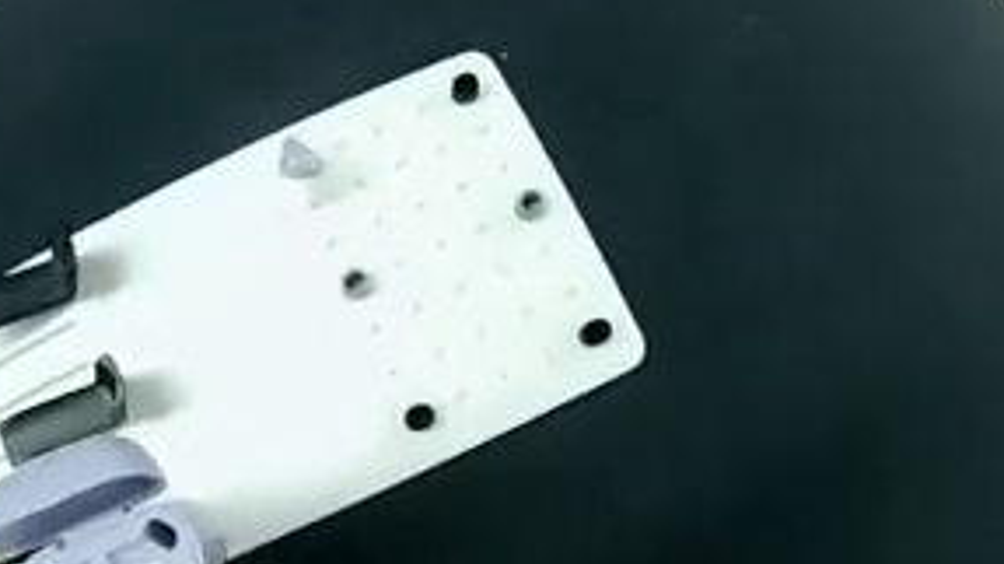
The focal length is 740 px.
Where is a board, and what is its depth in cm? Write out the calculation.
Location: (432, 306)
Edge pixels: (196, 174), (353, 503)
Span in the image = √((353 − 196)² + (503 − 174)²) = 365 px
True span ≈ 15.8 cm
Depth = focal length × true span ÷ span in the image = 740 × 15.8 ÷ 365 = 32.0 cm
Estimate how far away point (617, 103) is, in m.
0.32
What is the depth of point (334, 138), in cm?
31.3
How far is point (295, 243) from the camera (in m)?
0.31
